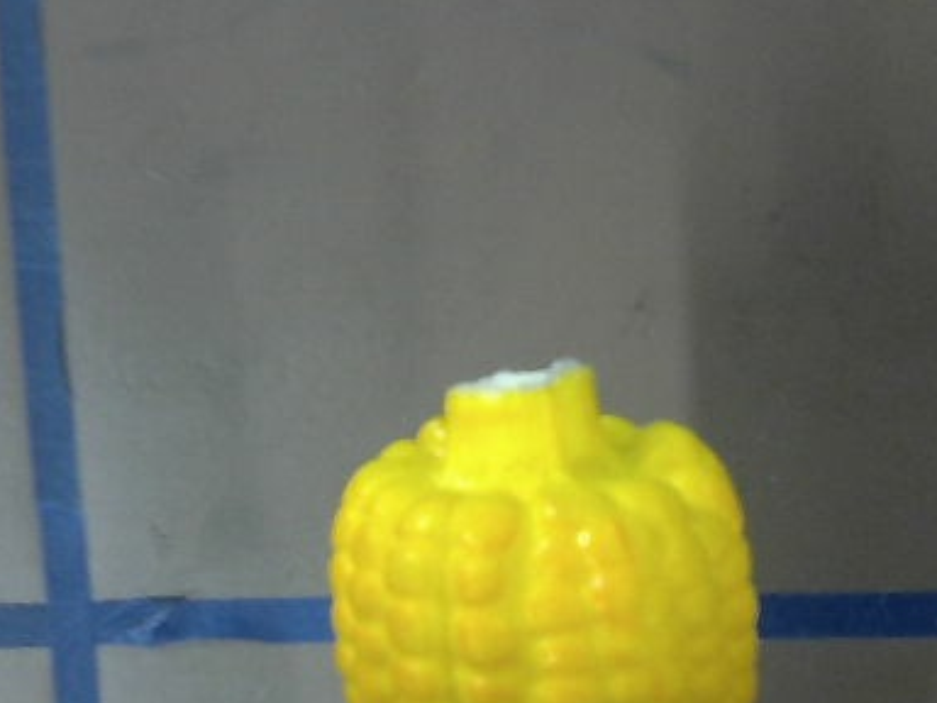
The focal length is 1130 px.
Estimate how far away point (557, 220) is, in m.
0.229
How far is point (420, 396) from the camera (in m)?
0.235
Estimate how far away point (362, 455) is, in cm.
23.7
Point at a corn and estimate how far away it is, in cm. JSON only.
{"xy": [542, 562], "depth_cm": 11.8}
